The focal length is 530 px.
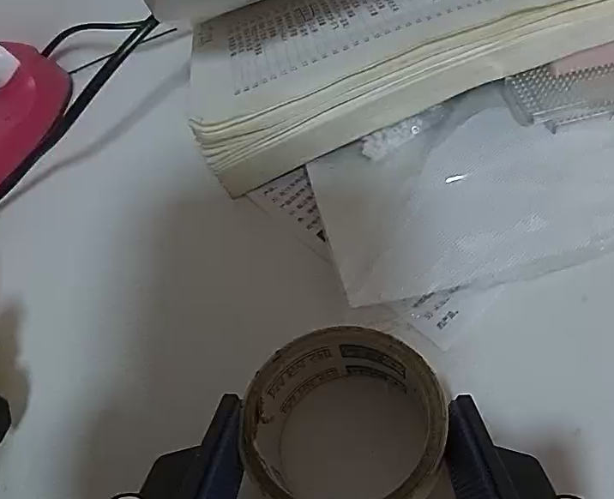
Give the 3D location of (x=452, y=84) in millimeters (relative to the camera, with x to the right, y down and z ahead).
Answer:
(47, -54, 162)

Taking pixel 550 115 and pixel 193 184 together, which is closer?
pixel 550 115

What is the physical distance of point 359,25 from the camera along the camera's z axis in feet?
0.553

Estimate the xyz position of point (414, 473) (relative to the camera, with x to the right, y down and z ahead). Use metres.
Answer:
(0.022, 0.047, 0.102)

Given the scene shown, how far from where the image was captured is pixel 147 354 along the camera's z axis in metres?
0.155

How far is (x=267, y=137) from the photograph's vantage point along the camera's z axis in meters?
0.167

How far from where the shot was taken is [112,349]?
0.521 ft

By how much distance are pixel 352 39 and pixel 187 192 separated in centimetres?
8.1

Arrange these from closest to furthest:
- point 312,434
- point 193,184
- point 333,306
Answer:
point 312,434
point 333,306
point 193,184

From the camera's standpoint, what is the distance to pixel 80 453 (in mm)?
140

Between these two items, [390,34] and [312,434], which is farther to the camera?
[390,34]

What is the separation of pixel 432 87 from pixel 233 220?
0.079 meters

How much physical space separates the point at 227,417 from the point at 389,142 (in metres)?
0.108

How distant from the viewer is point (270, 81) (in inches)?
6.60

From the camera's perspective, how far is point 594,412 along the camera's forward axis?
4.47 inches

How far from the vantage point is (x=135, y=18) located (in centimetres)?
25.4

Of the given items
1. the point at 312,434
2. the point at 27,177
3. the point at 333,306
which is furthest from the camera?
the point at 27,177

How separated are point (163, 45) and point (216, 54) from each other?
0.096 m

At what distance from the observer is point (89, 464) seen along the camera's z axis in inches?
5.40

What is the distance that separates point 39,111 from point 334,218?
0.170 meters

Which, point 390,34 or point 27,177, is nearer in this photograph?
point 390,34

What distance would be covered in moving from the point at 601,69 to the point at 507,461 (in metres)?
0.147

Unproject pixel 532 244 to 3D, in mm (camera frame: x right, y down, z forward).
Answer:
(66, -2, 145)
